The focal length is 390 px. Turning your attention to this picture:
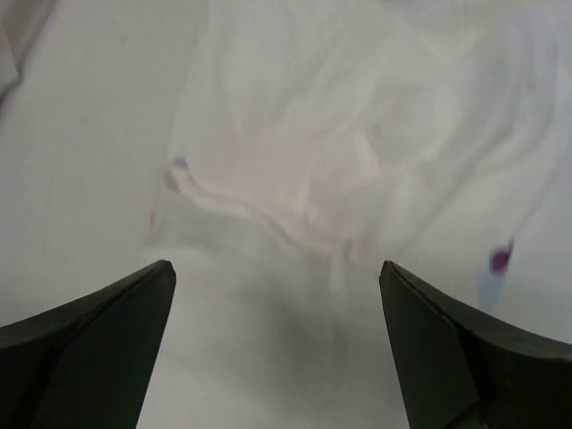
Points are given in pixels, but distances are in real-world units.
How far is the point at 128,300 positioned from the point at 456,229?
0.203 metres

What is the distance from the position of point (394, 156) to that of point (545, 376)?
21.4 centimetres

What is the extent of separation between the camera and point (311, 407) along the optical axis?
0.853ft

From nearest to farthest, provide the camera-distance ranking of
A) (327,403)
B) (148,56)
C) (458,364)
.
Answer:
(458,364) → (327,403) → (148,56)

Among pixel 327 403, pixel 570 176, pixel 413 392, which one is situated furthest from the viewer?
pixel 327 403

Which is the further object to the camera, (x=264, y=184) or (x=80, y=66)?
(x=80, y=66)

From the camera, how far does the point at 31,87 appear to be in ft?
1.136

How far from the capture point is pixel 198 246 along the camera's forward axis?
0.291 m

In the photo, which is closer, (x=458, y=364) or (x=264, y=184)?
(x=458, y=364)

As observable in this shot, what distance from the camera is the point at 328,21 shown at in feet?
0.892

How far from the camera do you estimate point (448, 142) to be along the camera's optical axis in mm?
246

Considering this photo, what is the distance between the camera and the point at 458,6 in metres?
0.249

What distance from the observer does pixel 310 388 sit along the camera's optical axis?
0.856 ft

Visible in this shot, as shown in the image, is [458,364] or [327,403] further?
[327,403]

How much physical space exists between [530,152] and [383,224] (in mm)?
99

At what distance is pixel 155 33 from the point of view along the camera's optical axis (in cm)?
31.3

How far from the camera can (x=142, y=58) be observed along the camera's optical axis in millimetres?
315

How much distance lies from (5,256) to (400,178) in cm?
34.4

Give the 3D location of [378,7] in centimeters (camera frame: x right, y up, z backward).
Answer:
(6.3, 14.0, -26.3)

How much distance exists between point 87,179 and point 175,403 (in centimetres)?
19.5

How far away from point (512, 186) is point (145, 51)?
0.288 metres

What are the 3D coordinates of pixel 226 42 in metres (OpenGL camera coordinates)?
(-0.044, 0.129, -0.294)

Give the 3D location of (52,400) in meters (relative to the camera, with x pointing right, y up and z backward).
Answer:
(-0.046, -0.037, -0.074)
